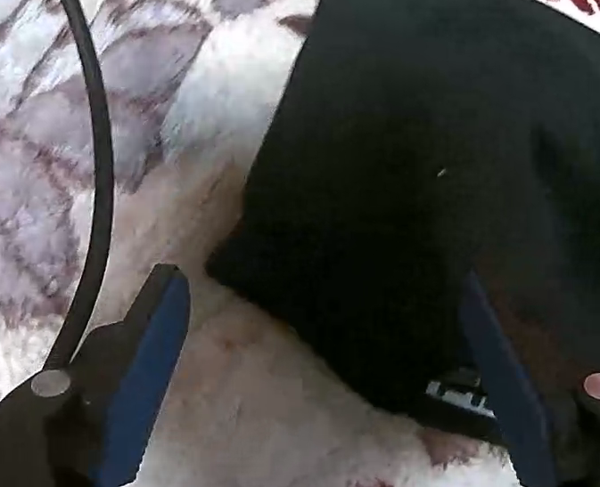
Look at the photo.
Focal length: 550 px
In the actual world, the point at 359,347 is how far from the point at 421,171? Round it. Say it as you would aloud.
two inches
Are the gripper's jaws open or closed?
The gripper's jaws are open.
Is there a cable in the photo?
Yes, on the left.
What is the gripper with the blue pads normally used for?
Grasping and holding objects.
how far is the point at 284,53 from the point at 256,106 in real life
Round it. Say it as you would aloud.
one inch
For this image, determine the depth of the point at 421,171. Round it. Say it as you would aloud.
six inches
